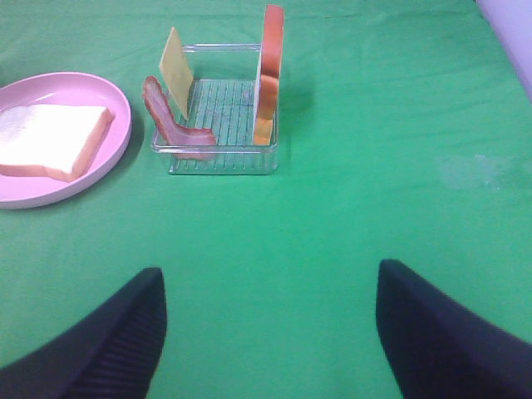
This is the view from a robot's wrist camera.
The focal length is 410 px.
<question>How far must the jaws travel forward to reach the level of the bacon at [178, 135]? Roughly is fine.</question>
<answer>36 cm</answer>
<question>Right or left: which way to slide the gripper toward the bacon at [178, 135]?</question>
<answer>left</answer>
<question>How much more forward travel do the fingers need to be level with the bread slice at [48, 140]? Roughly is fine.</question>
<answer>36 cm</answer>
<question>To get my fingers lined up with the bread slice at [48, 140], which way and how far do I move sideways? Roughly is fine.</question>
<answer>24 cm to the left</answer>
